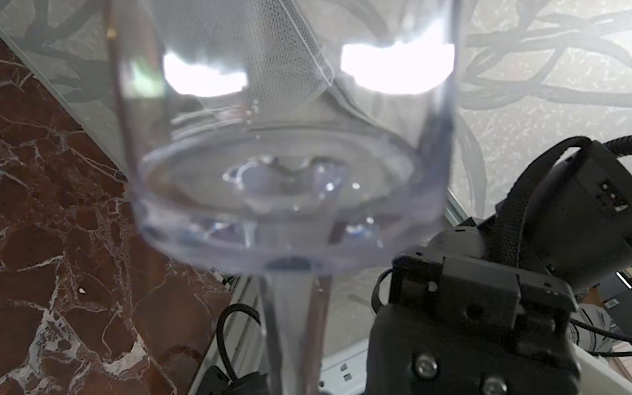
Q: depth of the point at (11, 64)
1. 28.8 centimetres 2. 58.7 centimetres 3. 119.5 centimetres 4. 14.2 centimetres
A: 2.
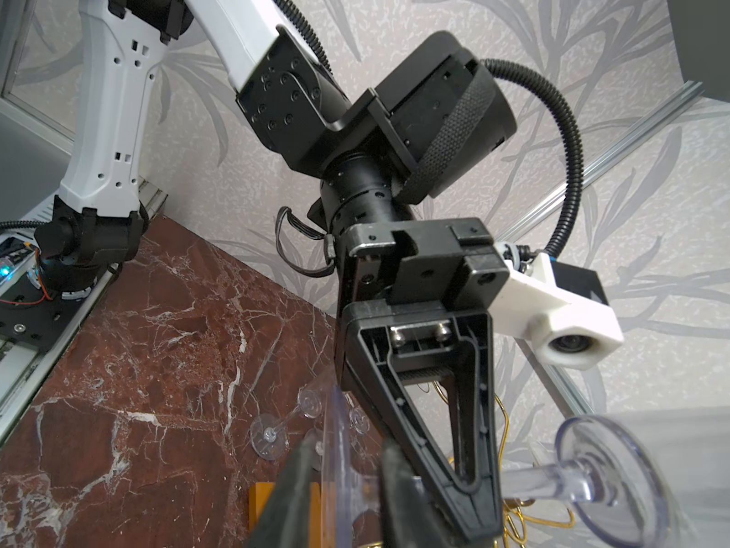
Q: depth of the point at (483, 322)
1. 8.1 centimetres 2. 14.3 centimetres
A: 2.
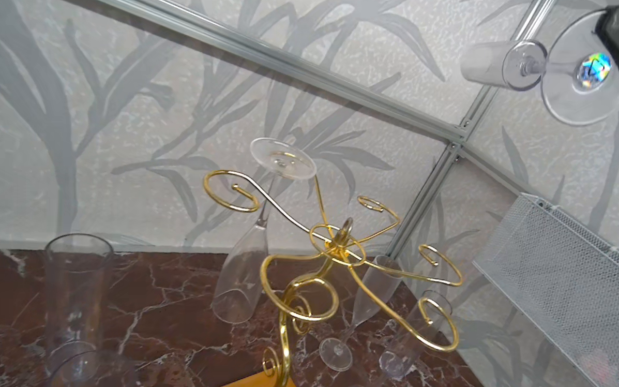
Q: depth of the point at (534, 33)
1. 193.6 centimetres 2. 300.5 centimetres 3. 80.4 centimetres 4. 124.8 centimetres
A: 3.
